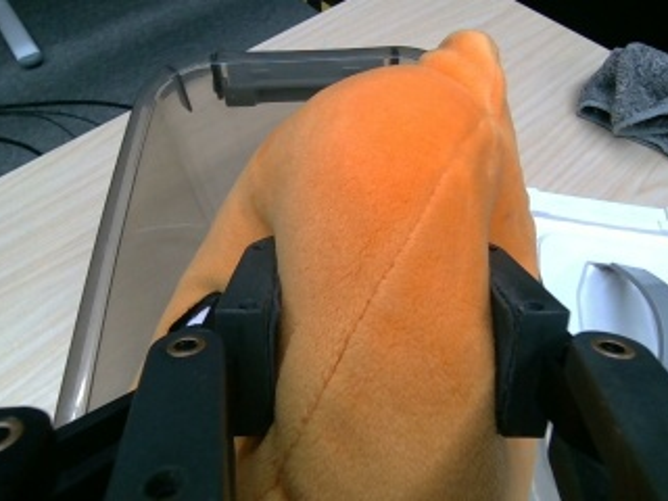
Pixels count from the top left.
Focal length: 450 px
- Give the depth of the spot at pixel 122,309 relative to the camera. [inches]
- 6.7 in.
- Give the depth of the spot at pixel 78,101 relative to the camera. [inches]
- 52.4 in.
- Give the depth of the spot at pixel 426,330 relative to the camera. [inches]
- 3.1 in.
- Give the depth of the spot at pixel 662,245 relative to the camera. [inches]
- 12.9 in.
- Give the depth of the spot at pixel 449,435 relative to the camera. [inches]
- 2.9 in.
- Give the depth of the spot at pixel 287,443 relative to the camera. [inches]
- 3.0 in.
